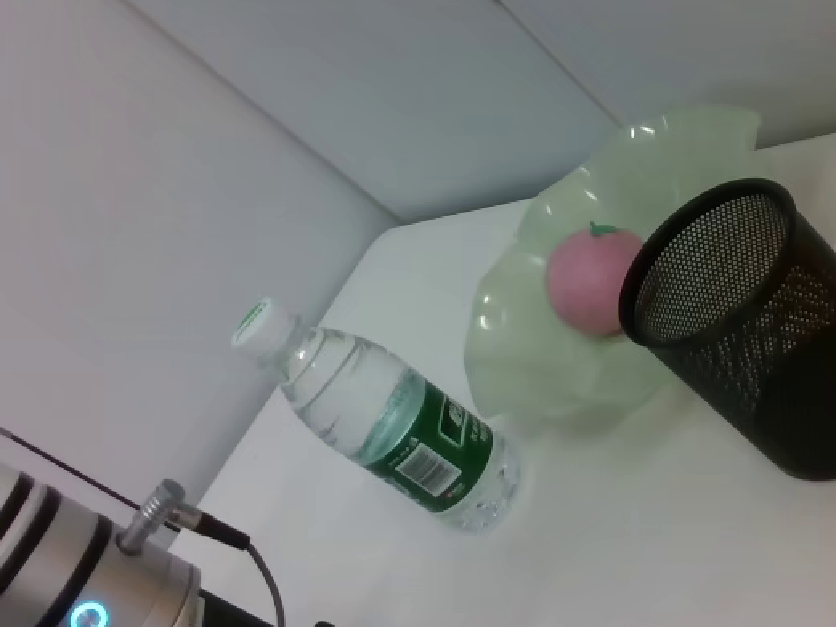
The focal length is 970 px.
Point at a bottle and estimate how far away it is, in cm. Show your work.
Location: (390, 425)
Edges: (242, 321), (510, 499)
Apparent span = sqrt((510 - 242)^2 + (499 - 321)^2) = 322 px
Real span ≈ 18.1 cm
Depth = focal length * real span / apparent span = 970 * 18.1 / 322 = 54.5 cm
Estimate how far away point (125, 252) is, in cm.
89.6
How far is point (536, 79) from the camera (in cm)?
67.3
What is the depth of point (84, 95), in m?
0.879
